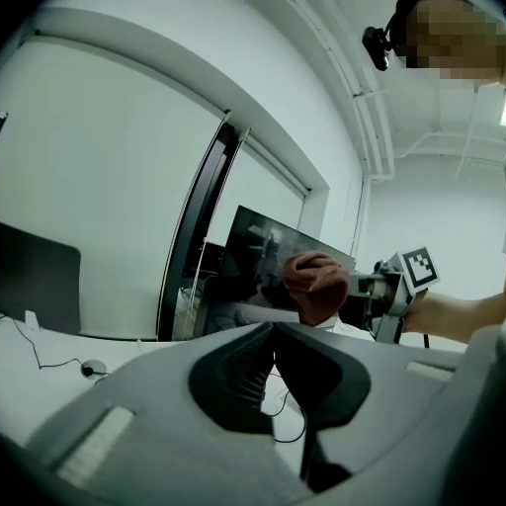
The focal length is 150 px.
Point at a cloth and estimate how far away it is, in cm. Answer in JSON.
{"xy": [316, 282], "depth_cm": 20.8}
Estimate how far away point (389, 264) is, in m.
0.212
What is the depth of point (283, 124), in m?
0.649
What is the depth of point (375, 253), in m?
1.918
